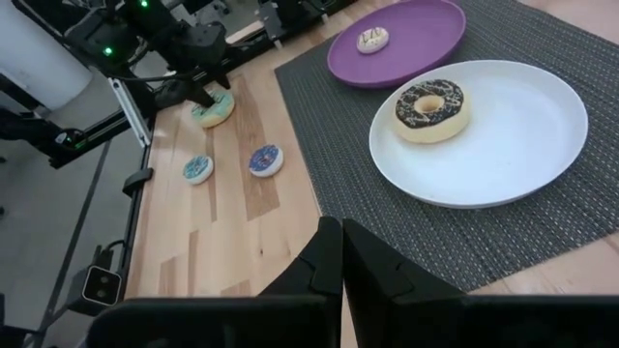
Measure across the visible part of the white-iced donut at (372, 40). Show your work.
Actual size ≈ 4.7 cm
Edges: (357, 45), (387, 35)
Size in pixels = √((387 − 357)² + (45 − 35)²) = 32 px
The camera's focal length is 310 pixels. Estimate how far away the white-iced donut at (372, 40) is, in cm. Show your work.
Depth = focal length × actual size / size in pixels = 310 × 4.7 / 32 = 45.5 cm
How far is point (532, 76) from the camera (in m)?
0.32
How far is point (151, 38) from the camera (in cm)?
46.1
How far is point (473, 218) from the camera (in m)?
0.28
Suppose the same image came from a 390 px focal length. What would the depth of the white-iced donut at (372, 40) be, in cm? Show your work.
Depth = focal length × actual size / size in pixels = 390 × 4.7 / 32 = 57.3 cm
